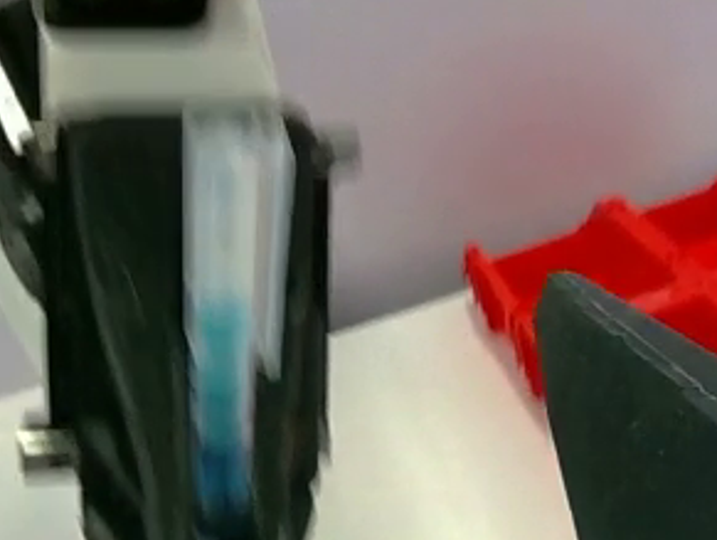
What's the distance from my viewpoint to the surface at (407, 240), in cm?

87.4 centimetres

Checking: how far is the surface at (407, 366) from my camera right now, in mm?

787 millimetres

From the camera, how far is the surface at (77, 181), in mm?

212 millimetres

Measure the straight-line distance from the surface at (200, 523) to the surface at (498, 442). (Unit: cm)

53.0 centimetres

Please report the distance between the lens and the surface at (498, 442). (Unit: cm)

69.4 centimetres

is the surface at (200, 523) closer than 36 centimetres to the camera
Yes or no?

Yes

